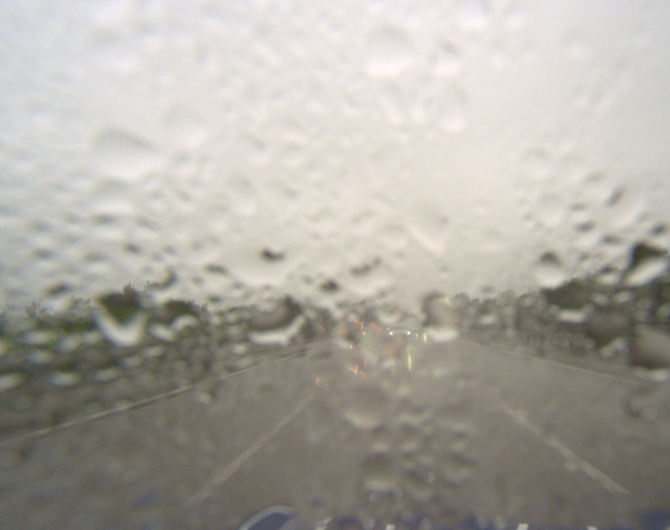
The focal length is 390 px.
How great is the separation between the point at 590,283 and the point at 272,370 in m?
57.0

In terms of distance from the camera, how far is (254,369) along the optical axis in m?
16.2

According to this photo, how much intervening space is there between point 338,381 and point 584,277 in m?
62.2

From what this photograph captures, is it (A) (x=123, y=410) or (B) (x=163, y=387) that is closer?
(A) (x=123, y=410)

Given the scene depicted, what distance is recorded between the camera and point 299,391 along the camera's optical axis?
10025mm

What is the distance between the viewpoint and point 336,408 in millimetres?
7551

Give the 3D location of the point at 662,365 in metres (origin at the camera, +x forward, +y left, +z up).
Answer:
(4.22, -4.07, -1.21)

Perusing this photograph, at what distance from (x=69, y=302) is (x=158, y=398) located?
20028 millimetres

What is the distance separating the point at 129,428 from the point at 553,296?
7971 cm

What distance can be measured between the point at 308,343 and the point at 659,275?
41.4 meters

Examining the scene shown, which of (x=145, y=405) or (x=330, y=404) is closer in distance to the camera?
(x=330, y=404)

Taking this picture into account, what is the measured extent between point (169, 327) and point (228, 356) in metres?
9.91

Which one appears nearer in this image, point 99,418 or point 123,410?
point 99,418

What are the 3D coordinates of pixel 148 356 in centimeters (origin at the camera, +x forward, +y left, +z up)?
(1617, 713, -370)

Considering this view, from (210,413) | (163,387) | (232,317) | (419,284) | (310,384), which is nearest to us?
(419,284)

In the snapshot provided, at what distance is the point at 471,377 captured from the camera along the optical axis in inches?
426

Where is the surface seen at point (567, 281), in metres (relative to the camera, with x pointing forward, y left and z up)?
(64.82, -41.42, -2.87)

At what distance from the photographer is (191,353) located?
19439mm

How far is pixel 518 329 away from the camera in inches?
1100

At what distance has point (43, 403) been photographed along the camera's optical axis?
34.9 ft

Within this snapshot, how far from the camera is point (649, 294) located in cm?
4153

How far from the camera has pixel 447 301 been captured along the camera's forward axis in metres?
2.77

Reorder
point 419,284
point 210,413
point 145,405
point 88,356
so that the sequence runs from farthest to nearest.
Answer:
point 88,356 > point 145,405 > point 210,413 > point 419,284
